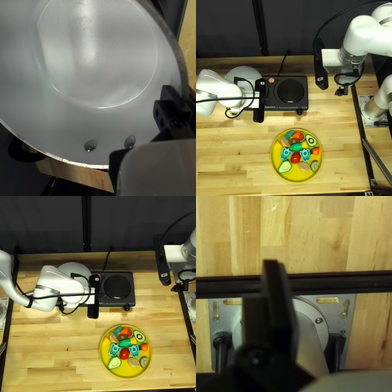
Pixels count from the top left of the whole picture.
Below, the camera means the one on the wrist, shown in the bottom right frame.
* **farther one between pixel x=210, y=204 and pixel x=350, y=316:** pixel x=350, y=316
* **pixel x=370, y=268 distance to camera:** 52.8 centimeters
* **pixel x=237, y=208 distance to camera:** 46.3 centimeters
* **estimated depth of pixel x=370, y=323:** 57.2 centimeters
